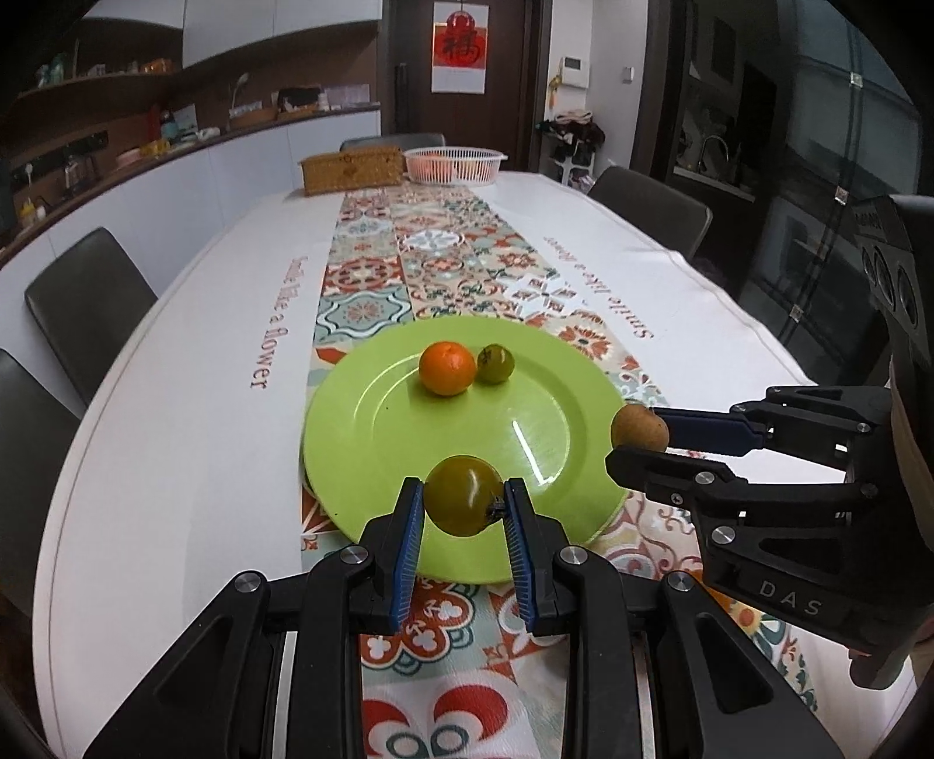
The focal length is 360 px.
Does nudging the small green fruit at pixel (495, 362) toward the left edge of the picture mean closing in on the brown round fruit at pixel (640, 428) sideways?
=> no
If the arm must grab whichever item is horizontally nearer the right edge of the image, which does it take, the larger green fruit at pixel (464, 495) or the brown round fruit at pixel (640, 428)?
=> the brown round fruit
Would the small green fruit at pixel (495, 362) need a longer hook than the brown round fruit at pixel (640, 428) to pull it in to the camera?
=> yes
